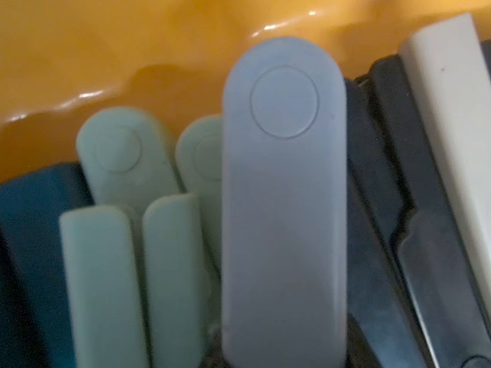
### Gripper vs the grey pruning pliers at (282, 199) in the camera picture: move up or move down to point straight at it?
In my own camera frame, to point at the grey pruning pliers at (282, 199) I have to go up.

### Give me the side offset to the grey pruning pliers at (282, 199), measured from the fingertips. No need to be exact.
The side offset from the fingertips to the grey pruning pliers at (282, 199) works out to 1 millimetre left.

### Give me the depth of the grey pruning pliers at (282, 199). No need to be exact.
Seen from the camera, the grey pruning pliers at (282, 199) lies at a depth of 69 millimetres.

